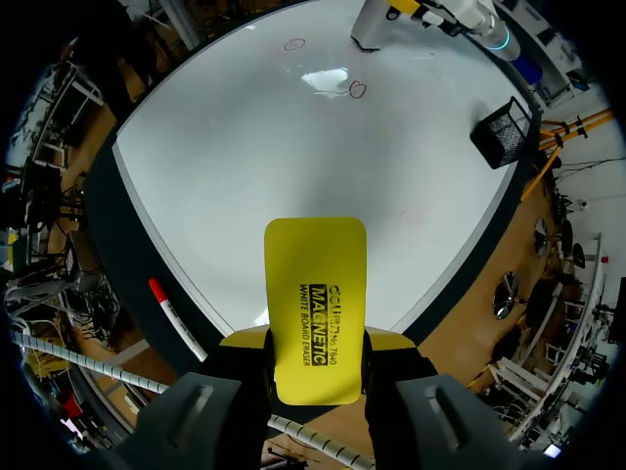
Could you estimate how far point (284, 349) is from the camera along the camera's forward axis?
0.299ft

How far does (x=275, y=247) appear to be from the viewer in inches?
3.67

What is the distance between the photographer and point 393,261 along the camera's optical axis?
0.756 ft

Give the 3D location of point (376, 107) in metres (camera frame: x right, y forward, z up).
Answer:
(0.079, 0.231, 0.180)

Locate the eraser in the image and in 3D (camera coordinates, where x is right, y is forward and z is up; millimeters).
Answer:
(315, 295), at (-1, 89, -25)

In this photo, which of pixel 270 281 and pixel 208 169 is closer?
pixel 270 281

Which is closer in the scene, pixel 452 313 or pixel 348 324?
pixel 348 324

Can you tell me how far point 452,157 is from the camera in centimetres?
23.3

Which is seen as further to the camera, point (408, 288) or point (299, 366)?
point (408, 288)

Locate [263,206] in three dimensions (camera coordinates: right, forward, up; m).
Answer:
(-0.062, 0.227, 0.038)

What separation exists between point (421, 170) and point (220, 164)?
0.836 ft

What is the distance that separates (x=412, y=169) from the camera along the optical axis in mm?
232

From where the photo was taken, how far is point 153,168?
223 mm

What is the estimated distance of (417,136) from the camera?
0.761 feet

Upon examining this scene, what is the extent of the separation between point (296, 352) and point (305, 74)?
325mm

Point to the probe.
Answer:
(377,23)

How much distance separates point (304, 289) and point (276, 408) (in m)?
0.276

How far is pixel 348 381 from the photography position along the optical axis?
9.0 centimetres

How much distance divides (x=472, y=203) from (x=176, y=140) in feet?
1.450
